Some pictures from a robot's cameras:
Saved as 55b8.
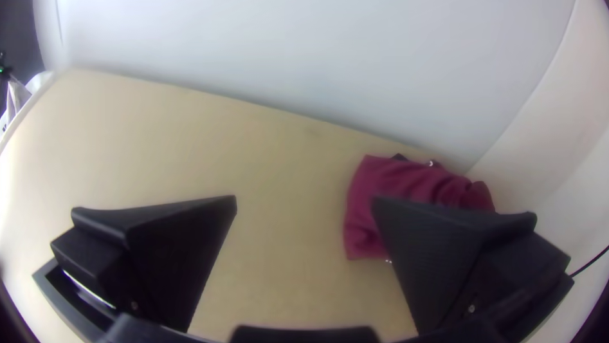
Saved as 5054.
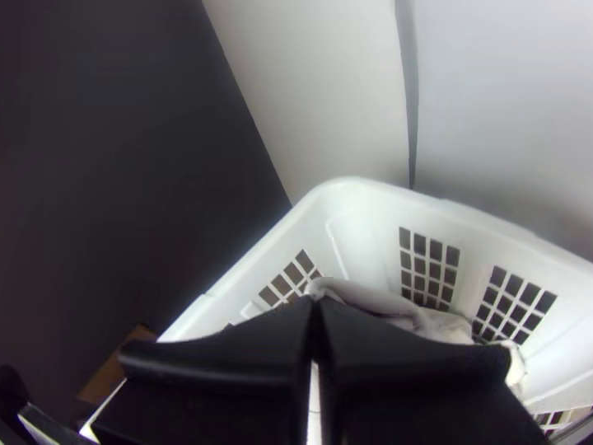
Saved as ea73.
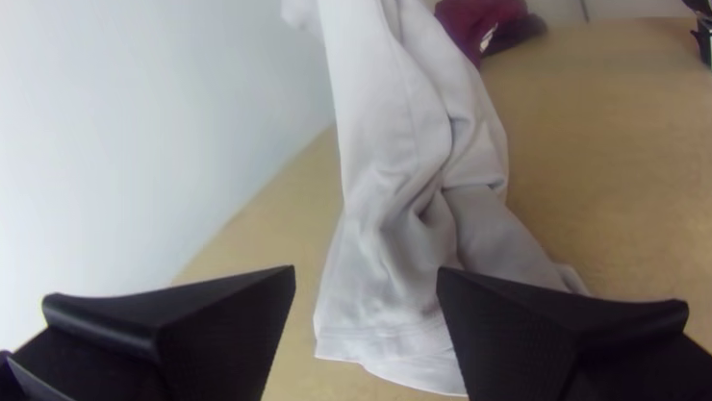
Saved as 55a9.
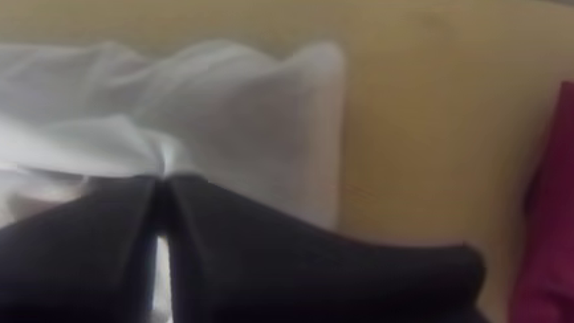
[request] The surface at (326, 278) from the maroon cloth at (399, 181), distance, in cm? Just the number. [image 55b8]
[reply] 16.5
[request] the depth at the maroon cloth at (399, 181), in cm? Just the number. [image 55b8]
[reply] 29.0
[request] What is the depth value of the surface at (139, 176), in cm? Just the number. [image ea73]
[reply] 47.6
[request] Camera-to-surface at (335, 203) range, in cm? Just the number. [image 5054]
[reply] 37.9
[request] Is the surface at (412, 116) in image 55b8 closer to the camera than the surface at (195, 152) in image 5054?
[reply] yes
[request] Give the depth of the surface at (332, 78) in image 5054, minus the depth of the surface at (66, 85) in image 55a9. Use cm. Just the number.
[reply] 23.6
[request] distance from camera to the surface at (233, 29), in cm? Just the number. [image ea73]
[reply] 56.7
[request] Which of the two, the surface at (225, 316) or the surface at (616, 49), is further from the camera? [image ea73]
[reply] surface at (616, 49)
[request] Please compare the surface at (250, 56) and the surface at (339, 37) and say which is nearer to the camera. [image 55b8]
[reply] surface at (339, 37)
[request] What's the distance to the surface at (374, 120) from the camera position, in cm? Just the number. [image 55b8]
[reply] 54.7
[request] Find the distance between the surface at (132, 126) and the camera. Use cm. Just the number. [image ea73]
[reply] 45.9
